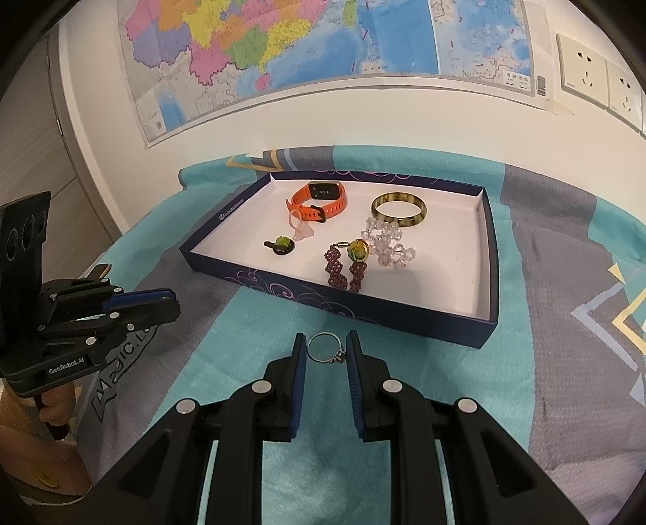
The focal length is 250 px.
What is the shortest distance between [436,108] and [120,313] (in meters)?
0.395

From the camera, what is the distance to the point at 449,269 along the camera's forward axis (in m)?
0.192

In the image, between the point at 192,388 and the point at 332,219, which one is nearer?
the point at 192,388

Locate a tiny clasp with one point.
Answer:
[321,347]

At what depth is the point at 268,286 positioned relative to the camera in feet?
0.651

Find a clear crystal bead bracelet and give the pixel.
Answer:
(387, 240)

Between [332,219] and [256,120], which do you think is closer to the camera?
[332,219]

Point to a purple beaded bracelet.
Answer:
(343, 273)

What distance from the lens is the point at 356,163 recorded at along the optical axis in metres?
0.338

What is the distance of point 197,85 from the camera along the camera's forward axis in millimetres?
343

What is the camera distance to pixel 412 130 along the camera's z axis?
28.6 cm

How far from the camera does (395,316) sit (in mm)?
153

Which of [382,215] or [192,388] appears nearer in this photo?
[192,388]

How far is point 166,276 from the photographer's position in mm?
261

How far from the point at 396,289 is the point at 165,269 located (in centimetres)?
27.4

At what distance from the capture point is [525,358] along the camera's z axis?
0.123m

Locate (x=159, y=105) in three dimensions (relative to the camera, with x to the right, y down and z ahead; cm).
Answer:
(-42.4, -44.6, 41.0)

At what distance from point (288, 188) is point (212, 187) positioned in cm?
21.8

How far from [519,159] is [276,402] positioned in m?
0.382

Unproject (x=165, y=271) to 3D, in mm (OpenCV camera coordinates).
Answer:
(-202, -9, 268)
